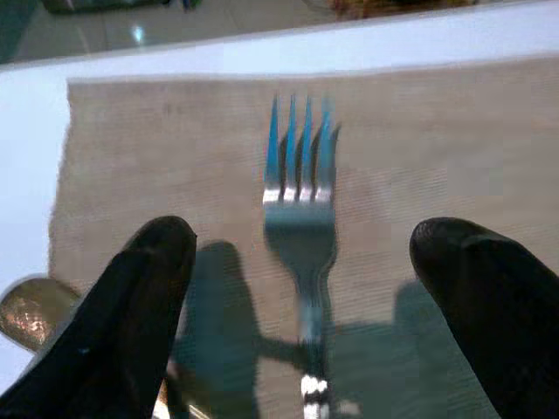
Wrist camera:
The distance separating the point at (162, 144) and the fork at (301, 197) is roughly 59 millimeters.
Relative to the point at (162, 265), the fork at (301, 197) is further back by 47 millimeters.
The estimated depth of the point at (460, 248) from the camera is 78 millimeters.
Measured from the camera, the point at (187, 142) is 138 millimeters away.
